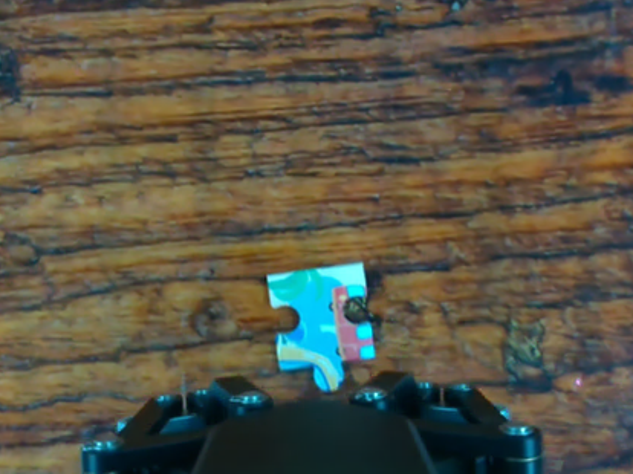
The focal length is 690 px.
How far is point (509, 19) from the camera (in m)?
0.291
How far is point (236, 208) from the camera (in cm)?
29.2
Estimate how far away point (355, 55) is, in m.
0.290
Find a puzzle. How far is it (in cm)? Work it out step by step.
Location: (326, 291)
Opposite edges: (315, 270), (331, 389)
Span in pixels = sqrt((331 - 315)**2 + (389 - 270)**2) = 120 px
Actual span ~ 5.2 cm
Distance from the camera = focal length * actual span / span in pixels = 690 * 5.2 / 120 = 29.9 cm
